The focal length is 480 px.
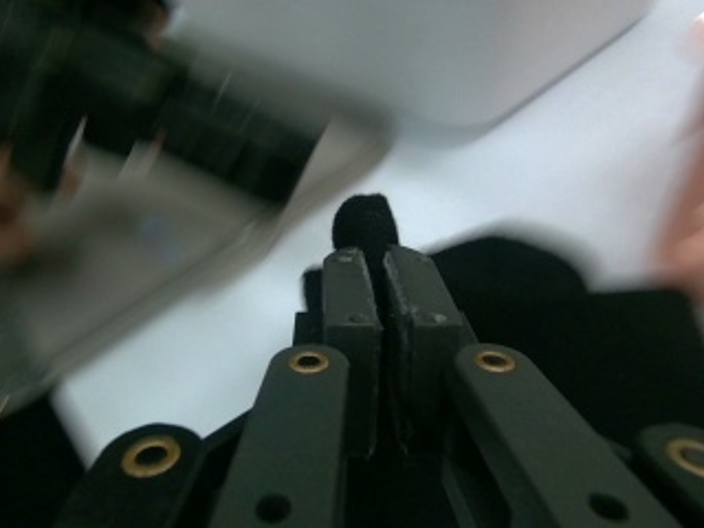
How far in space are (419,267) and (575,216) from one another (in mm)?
139

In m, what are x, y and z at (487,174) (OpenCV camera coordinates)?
(0.065, -0.043, 0.232)

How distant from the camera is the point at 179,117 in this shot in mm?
128

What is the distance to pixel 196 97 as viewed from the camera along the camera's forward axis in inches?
5.22

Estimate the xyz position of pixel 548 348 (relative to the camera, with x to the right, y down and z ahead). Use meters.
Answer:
(0.063, 0.027, 0.155)

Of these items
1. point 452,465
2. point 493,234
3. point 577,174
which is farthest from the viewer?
point 577,174

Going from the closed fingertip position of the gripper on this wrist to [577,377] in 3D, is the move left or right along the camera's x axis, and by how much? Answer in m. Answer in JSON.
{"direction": "right", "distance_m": 0.062}

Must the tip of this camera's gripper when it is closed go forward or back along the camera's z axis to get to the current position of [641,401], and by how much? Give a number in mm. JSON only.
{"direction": "forward", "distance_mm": 25}

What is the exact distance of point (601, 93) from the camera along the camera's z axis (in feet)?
0.90

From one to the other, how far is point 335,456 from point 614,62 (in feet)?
1.07

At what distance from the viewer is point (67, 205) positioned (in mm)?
250

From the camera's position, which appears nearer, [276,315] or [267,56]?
[276,315]

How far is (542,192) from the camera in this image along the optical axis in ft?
0.72

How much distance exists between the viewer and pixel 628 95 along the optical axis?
269 mm

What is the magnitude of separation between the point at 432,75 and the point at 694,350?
151 mm

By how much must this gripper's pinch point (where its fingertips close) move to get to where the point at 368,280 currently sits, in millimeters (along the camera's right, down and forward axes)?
(-2, -3, -21)

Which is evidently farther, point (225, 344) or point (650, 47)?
point (650, 47)

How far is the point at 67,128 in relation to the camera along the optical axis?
0.397 ft

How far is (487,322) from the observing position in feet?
0.54

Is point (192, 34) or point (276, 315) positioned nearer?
point (276, 315)

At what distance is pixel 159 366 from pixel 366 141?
0.15 meters

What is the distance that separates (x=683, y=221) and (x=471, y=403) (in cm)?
12.9

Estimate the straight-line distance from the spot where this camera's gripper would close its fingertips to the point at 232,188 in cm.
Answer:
5.4

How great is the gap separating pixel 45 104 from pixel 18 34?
0.02 metres

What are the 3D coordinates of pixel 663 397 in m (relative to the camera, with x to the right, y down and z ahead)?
(0.090, 0.039, 0.141)

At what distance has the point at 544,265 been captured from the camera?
0.18m

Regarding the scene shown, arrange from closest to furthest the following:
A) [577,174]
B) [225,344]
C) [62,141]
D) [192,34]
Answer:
[62,141] < [225,344] < [577,174] < [192,34]
